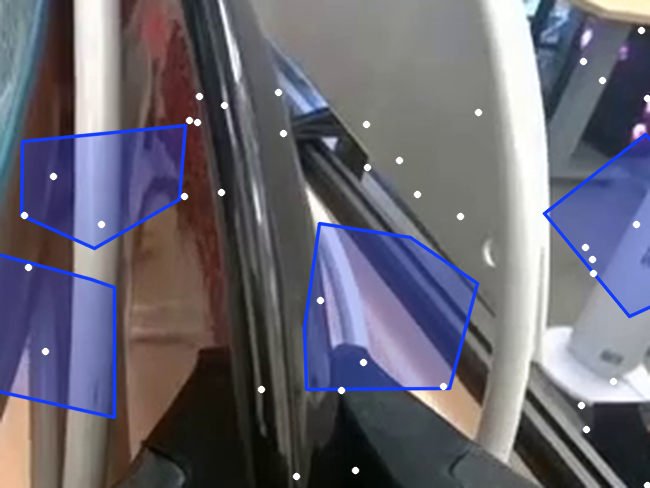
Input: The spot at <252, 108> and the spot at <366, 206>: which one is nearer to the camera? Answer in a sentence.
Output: Looking at the spot at <252, 108> and the spot at <366, 206>, the camera sits closer to the spot at <252, 108>.
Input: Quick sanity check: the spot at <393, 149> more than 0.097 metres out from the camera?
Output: Yes
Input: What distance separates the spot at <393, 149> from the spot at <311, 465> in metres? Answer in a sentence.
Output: distance from the spot at <393, 149> to the spot at <311, 465> is roughly 0.09 metres
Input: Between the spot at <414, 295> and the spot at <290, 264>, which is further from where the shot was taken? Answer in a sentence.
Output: Comparing how far the spot at <290, 264> and the spot at <414, 295> are from the camera, the farther is the spot at <414, 295>.
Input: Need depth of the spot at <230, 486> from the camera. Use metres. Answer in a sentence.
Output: Relative to the camera, the spot at <230, 486> sits at a depth of 0.07 metres.
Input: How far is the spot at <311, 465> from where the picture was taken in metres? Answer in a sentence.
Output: The spot at <311, 465> sits 0.08 metres from the camera.
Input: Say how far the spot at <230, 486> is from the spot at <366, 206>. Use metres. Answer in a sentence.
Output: The 3D distance between the spot at <230, 486> and the spot at <366, 206> comes to 0.44 metres.
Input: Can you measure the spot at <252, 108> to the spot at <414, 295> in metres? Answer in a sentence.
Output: The straight-line distance between the spot at <252, 108> and the spot at <414, 295> is 0.37 metres.
